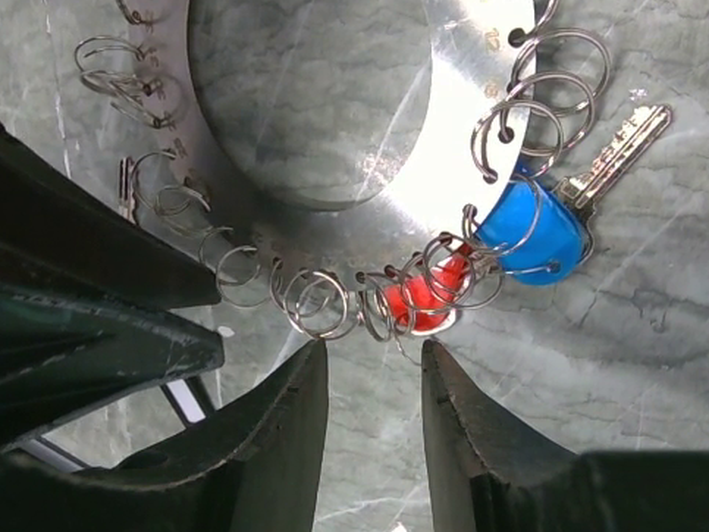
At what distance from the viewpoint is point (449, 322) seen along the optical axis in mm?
181

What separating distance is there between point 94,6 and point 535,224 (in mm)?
173

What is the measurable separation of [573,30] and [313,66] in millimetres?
76

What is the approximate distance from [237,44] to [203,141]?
37 mm

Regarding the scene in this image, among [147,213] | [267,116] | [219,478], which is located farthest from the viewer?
[147,213]

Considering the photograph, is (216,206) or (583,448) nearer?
(583,448)

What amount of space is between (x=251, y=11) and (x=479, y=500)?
0.544 feet

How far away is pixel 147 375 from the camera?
0.182m

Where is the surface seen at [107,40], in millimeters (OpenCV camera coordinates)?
(-88, -81, 214)

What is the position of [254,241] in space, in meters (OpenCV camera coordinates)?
(-0.036, -0.009, 0.211)

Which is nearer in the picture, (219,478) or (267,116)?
(219,478)

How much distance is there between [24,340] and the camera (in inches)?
6.19

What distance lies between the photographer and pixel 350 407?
217 mm

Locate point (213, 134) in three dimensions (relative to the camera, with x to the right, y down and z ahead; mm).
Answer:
(-48, -45, 204)

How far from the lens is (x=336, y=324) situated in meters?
0.206

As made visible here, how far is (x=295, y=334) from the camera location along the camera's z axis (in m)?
0.218

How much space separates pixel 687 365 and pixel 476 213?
7.0 cm

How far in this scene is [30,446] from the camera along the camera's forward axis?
37.2cm

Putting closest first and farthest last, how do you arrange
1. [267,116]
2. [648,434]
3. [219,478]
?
[219,478], [648,434], [267,116]

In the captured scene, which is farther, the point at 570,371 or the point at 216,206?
the point at 216,206

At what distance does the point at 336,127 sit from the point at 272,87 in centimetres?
2.6

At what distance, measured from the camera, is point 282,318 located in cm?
21.8

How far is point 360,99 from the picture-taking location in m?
0.171
